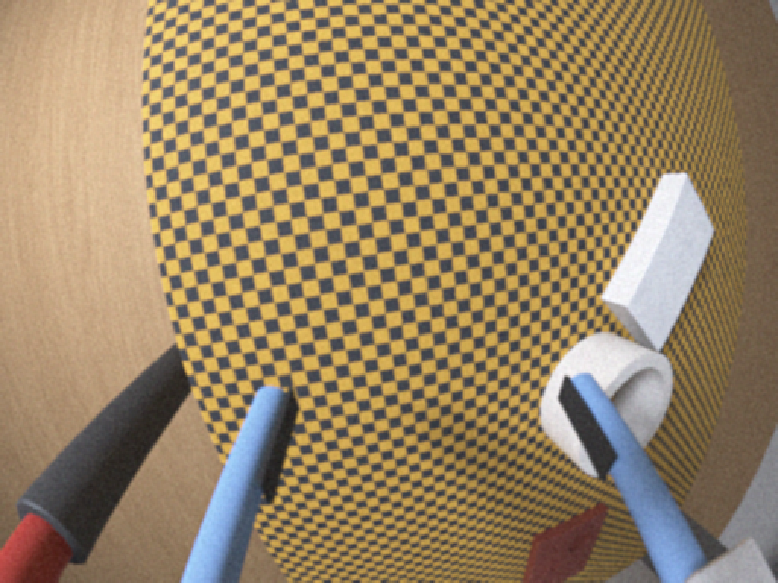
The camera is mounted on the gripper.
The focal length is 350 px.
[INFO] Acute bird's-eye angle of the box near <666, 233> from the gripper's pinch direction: 52°
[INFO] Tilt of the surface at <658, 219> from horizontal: 89°
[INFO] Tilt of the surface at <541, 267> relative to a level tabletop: 0°
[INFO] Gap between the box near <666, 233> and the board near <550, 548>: 18.9 cm
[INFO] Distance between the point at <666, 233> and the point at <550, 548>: 31.0 cm
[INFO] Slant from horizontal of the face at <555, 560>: 2°
